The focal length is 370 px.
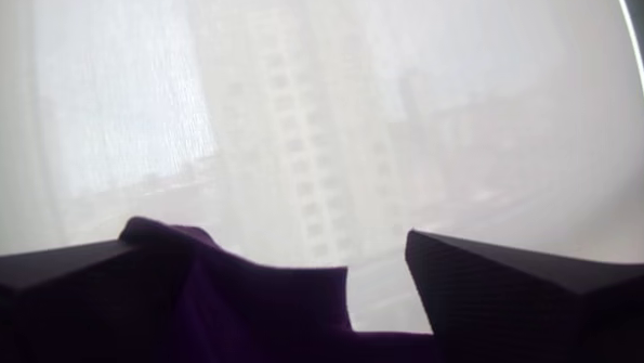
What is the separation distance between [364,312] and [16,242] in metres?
0.533

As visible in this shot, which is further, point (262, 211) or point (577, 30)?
point (577, 30)

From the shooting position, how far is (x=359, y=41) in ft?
1.700

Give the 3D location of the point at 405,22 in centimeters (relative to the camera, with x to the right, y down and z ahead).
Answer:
(13.2, -24.2, 52.8)

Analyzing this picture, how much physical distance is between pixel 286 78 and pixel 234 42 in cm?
8.9

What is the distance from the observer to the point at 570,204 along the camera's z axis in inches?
24.09

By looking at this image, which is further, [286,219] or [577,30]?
[577,30]

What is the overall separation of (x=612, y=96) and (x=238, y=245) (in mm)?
806

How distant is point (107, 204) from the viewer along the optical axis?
0.443 metres

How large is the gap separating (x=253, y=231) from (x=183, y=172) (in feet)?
0.398

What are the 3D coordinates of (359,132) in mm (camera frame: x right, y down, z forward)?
(54, -68, 520)

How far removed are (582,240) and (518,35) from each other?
0.427 m

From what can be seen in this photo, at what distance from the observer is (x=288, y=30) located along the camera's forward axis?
49.8 cm

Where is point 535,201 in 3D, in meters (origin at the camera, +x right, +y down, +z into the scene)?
(0.381, 0.043, 0.591)

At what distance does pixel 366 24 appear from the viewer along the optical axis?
51.8cm

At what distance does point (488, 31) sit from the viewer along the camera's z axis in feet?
1.816

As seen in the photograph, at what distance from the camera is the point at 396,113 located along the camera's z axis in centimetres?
53.1

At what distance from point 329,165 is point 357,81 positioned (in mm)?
126

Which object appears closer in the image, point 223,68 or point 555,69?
point 223,68

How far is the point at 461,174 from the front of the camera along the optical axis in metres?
0.556

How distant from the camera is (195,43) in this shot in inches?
18.51
